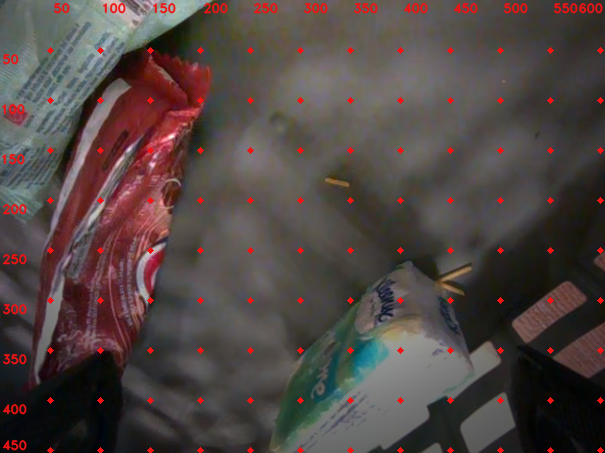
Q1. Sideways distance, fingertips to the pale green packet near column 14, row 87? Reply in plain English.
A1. Looks like 88 millimetres left.

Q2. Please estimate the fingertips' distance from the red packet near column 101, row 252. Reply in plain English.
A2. The fingertips are 100 millimetres from the red packet near column 101, row 252.

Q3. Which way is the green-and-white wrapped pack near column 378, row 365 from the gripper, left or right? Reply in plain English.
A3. Confirmed: right.

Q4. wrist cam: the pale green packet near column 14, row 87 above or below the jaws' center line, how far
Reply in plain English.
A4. Should be 57 millimetres up.

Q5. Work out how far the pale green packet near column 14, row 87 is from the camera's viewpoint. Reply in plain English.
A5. Estimated at 119 millimetres.

